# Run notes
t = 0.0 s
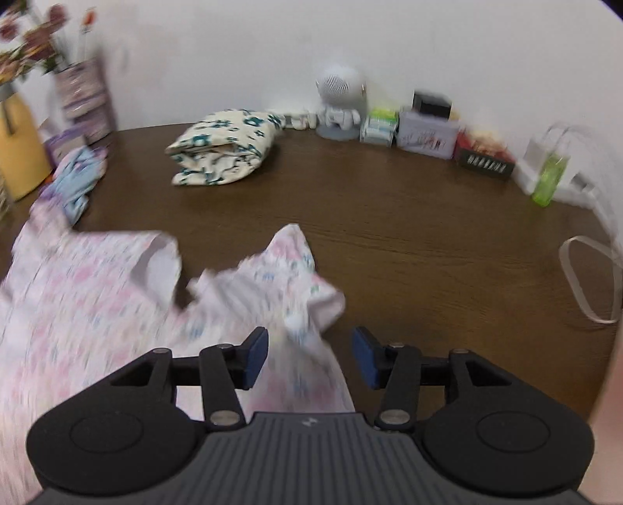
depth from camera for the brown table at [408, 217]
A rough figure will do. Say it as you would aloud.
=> Thirty-two centimetres
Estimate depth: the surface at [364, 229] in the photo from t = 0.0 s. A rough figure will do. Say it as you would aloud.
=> Thirty-one centimetres
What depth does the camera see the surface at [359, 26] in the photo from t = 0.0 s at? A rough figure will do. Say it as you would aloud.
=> Thirty-seven centimetres
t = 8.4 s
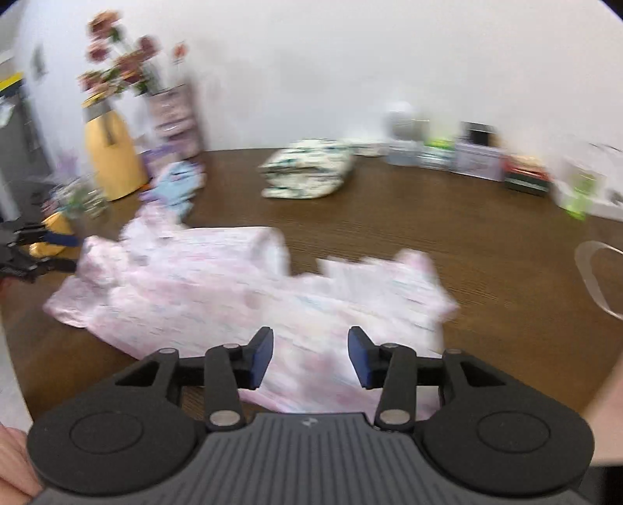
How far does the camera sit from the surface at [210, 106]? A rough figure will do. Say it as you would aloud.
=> Seventy-seven centimetres
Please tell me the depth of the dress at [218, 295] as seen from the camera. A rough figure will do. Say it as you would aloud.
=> Thirty-two centimetres
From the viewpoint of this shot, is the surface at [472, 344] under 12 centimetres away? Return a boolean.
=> False
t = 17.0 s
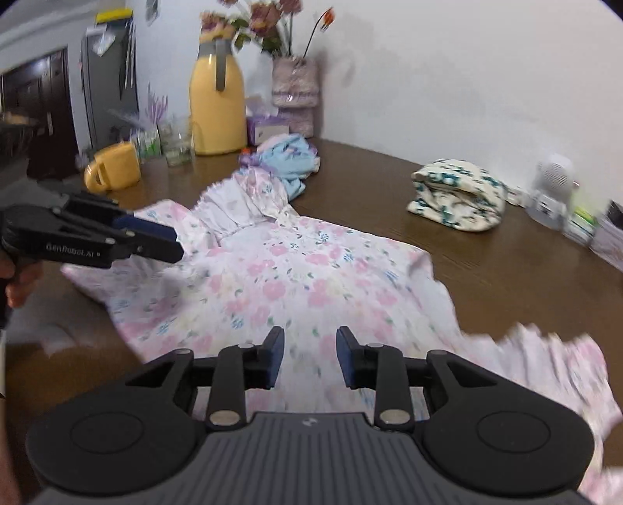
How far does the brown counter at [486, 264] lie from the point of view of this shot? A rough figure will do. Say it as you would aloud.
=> Thirty centimetres
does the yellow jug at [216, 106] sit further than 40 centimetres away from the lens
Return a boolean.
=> True
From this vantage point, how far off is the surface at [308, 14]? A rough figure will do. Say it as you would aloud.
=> Sixty-two centimetres
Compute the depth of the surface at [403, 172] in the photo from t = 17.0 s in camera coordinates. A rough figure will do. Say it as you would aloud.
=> Fifty-five centimetres
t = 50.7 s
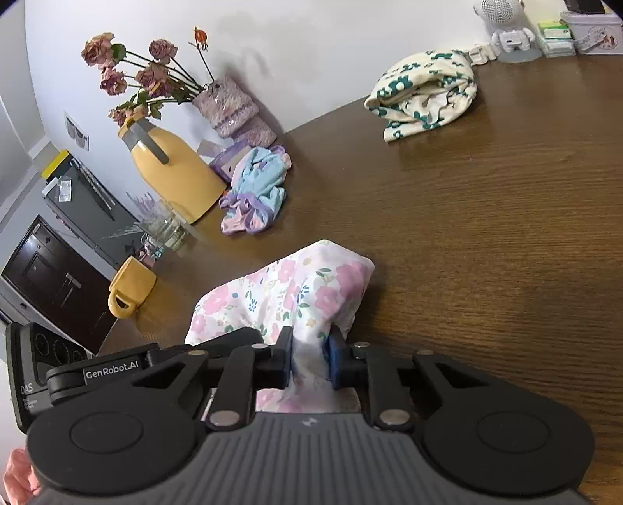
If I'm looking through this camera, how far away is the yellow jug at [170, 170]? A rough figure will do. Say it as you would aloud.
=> Fifty-nine centimetres
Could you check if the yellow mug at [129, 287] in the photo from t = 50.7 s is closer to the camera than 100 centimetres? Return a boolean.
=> True
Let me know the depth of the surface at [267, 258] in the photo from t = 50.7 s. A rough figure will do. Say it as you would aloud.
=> Thirty-two centimetres
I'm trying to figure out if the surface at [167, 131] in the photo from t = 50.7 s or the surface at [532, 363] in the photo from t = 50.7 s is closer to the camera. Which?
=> The surface at [532, 363] in the photo from t = 50.7 s
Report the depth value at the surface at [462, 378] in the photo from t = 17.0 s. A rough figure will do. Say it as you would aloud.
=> Seven centimetres
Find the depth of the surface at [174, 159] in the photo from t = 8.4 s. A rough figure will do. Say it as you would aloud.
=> Seventy-seven centimetres
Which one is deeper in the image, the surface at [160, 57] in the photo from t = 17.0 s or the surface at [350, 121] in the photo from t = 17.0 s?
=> The surface at [160, 57] in the photo from t = 17.0 s
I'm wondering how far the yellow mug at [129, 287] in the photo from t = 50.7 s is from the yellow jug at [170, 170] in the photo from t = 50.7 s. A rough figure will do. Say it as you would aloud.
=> Twenty-eight centimetres
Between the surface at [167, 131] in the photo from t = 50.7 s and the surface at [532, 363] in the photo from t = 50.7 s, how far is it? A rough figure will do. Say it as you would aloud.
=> Seventy-six centimetres
